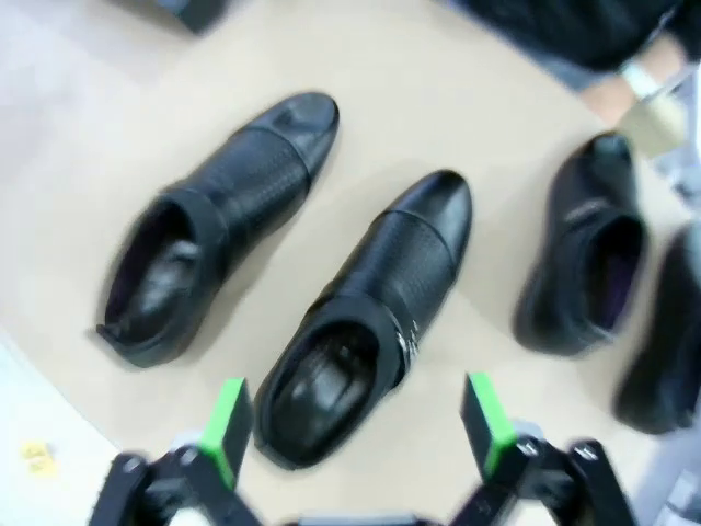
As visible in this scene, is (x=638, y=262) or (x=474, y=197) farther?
(x=474, y=197)

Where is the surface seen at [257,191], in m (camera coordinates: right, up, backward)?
(-0.064, 0.054, -0.264)

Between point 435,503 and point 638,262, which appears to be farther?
point 435,503

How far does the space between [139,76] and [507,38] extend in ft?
1.40

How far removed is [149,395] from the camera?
0.30 metres

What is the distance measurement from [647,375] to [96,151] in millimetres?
585

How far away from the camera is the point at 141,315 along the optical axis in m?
0.24

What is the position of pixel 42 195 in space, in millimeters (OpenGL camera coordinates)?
(-315, 75, -313)

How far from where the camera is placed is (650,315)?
353 mm

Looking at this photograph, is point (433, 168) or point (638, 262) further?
point (433, 168)

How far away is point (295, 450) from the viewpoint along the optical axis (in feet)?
0.74

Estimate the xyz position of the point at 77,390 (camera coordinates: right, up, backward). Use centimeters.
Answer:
(-25.3, -11.2, -29.3)

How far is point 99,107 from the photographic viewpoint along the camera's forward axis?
330mm

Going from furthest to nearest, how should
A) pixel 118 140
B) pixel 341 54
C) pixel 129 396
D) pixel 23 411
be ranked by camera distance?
pixel 23 411 → pixel 341 54 → pixel 118 140 → pixel 129 396

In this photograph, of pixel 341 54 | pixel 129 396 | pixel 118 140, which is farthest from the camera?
pixel 341 54

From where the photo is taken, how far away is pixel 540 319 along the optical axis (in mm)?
291

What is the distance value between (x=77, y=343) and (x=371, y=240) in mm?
281

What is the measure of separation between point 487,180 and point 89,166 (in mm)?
388

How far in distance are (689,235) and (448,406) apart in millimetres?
350

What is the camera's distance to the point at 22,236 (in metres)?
0.30

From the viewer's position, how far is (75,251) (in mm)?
310

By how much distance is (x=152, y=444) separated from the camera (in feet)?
0.97

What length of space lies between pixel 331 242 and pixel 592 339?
22.1 cm
